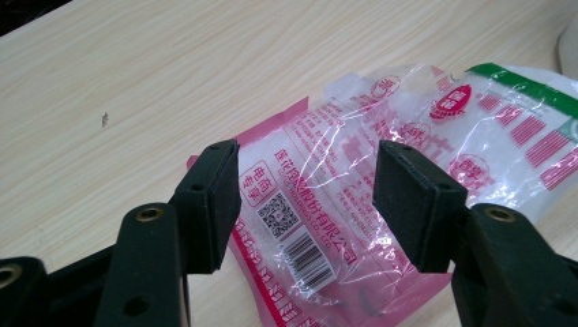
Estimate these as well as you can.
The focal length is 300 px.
the barcode seen at (x=310, y=267) grip opening: 2.3 cm
the green strip seen at (x=536, y=90) depth (from camera): 17.0 cm
longest side of the barcode seen at (x=310, y=267): 3.4 cm
the barcode seen at (x=310, y=267) distance from viewpoint: 17.1 cm
